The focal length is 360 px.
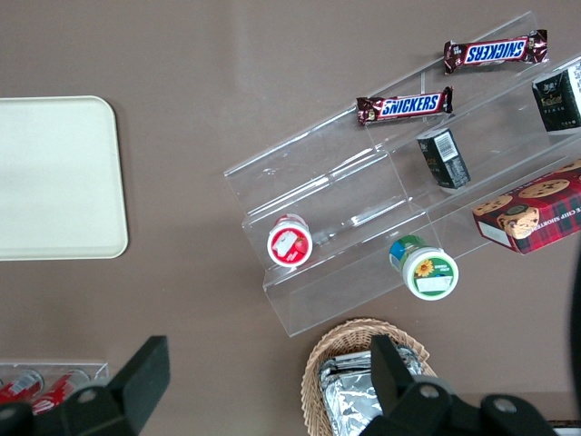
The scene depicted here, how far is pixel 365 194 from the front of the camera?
0.57 meters

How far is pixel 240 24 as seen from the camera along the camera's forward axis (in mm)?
530

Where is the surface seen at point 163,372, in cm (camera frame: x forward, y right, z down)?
(13.5, -4.9, 5.9)

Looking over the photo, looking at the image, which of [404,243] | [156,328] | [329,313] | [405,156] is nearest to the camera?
[404,243]

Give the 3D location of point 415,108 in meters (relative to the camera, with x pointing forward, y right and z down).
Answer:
(0.508, 0.167, -0.150)

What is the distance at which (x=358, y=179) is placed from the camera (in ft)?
1.86

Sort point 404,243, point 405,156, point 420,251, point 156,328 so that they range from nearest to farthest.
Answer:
point 420,251, point 404,243, point 405,156, point 156,328

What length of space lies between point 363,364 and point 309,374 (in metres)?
0.09

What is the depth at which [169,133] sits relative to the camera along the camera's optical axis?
0.56 metres

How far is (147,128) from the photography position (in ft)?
1.83

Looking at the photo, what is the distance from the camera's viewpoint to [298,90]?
1.788 feet

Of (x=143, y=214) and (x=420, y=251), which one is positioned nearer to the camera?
(x=420, y=251)

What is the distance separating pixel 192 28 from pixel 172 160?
0.639 feet

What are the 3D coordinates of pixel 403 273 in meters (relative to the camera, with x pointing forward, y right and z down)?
(0.362, 0.108, 0.059)

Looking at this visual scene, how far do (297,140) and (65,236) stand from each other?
407mm

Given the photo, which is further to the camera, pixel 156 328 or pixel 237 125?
pixel 156 328

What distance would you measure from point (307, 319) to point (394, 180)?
0.25 m

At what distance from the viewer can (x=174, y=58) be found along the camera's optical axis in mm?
539

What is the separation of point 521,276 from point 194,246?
0.54m

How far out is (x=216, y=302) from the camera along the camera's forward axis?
1.998 feet

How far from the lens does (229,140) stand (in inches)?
21.94

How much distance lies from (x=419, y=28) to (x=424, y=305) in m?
0.43

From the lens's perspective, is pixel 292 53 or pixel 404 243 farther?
pixel 292 53
